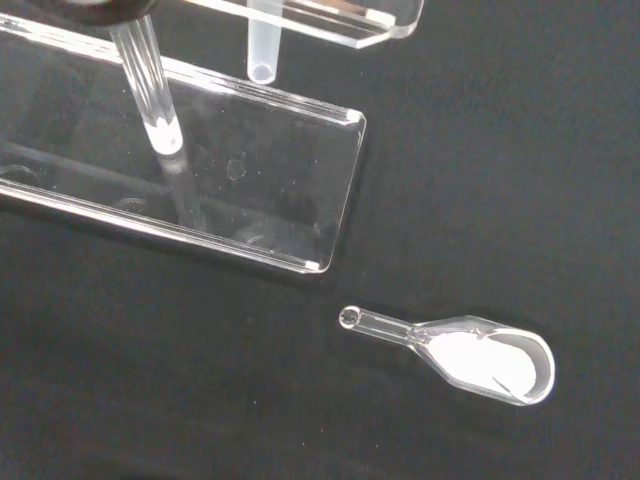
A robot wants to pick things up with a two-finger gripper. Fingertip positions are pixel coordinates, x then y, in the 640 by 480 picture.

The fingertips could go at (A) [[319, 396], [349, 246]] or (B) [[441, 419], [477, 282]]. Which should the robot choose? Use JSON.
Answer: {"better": "B", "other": "slips"}

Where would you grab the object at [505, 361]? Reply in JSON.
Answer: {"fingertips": [[448, 397], [501, 308]]}

